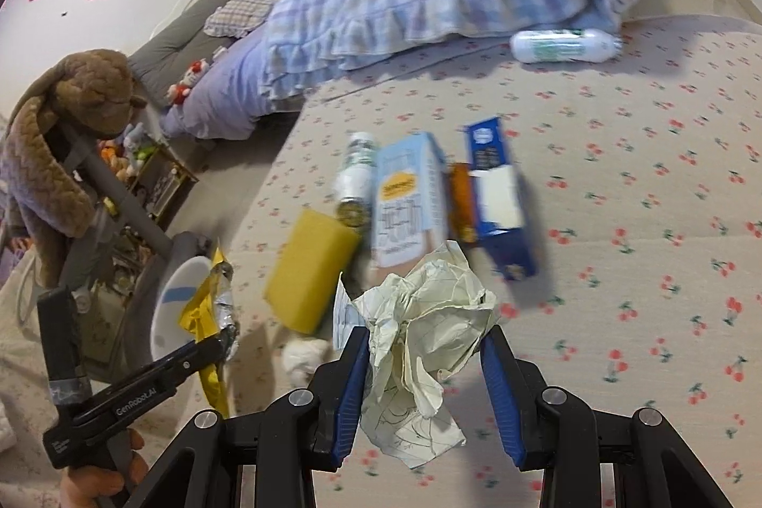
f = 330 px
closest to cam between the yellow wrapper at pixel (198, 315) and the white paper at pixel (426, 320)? Pretty sure it's the white paper.
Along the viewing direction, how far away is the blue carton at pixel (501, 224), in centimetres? Close to 16.3 cm.
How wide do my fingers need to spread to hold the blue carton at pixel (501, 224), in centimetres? Probably around 2.5 cm.
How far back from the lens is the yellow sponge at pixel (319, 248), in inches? Depth: 9.0 in.
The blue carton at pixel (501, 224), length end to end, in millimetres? Around 104 mm long.
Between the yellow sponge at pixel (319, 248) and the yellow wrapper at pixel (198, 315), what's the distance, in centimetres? Close to 13.3 cm.
